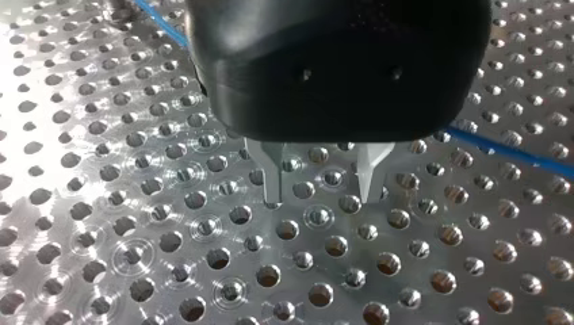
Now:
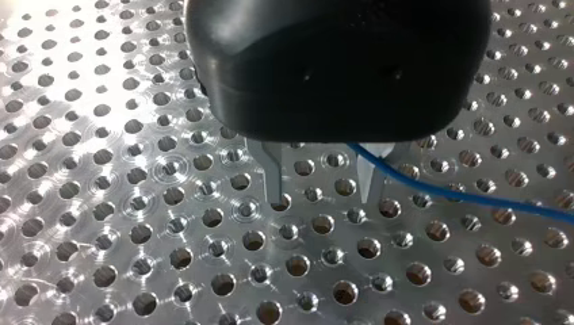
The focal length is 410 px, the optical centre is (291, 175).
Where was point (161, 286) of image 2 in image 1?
out of view
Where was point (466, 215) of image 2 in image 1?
[473, 215]
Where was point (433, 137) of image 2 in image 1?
[422, 142]
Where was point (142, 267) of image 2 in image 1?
out of view
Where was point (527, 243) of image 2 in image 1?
[535, 233]
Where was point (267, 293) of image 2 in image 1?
out of view
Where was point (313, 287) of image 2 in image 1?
out of view
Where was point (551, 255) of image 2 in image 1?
[559, 241]
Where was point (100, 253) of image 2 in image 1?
out of view
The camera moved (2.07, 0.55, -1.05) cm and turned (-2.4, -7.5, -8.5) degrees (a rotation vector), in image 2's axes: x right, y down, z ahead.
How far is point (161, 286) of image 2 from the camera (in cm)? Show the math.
In image 1: out of view, so can't triangulate
Depth by eye: about 15.4 cm
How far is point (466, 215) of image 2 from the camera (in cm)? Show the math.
In image 1: (473, 215)
Lens distortion: small
Without the rotation = (473, 215) rotated by (2.4, 7.5, 8.5) degrees = (533, 232)
Parallax in x = 533 - 466 = 67 px
Pixels from centre = 533 - 291 = 242 px
Depth = (focal length * move right - pixels from centre * move ahead) / parallax = (410 * 2.07 - 242 * (-1.05)) / 67 = (848.7 - (-254.1)) / 67 = 1102.8 / 67 = 16.5 cm
